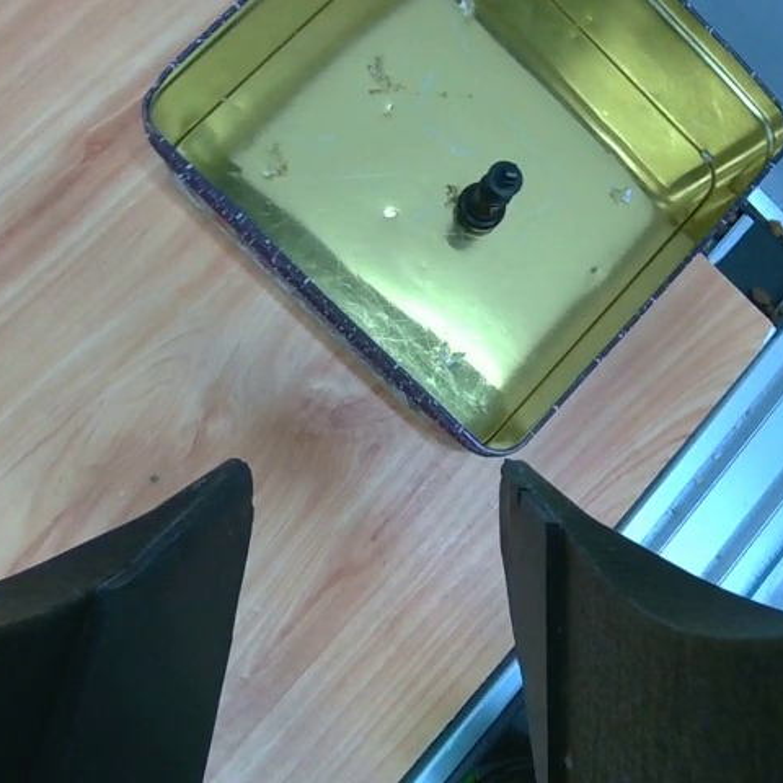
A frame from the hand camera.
depth from camera for the gold tin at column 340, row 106
A: 0.17 metres
B: 0.28 metres
C: 0.06 metres
D: 0.11 metres
B: 0.28 metres
How far to the side of the end effector does the gold tin lie?
A: 0.02 metres right
B: 0.02 metres left
B: 0.02 metres left
